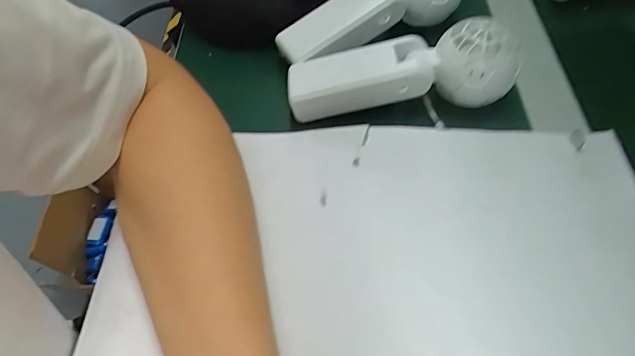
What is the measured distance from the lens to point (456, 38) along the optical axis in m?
0.323

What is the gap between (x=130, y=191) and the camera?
0.872 feet

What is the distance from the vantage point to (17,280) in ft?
0.758

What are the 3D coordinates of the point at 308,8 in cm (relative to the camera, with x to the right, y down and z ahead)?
(-0.7, -14.1, 37.5)

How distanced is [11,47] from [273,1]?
0.217 metres

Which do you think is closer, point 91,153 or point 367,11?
point 91,153

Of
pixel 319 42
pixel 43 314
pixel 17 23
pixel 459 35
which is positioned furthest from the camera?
pixel 319 42

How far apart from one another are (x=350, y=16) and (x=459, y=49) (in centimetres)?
9.5

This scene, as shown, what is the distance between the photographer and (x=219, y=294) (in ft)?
0.721

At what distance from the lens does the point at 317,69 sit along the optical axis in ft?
1.134

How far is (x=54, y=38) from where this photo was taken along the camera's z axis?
8.96 inches

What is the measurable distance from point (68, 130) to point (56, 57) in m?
0.038

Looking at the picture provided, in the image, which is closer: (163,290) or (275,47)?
(163,290)

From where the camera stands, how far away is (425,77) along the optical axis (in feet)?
1.045

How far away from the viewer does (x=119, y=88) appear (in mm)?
256

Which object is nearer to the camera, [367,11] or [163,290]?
[163,290]

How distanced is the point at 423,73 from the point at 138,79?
0.621 ft

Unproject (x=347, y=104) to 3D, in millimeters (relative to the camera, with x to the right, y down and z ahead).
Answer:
(23, -55, 340)

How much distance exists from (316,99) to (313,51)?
0.048m

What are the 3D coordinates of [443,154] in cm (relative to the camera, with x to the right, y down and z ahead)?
(9.3, -1.7, 33.2)

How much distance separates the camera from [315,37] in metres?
0.364

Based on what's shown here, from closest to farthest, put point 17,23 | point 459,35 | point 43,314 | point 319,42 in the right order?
point 17,23 < point 43,314 < point 459,35 < point 319,42

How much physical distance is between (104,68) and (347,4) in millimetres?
204
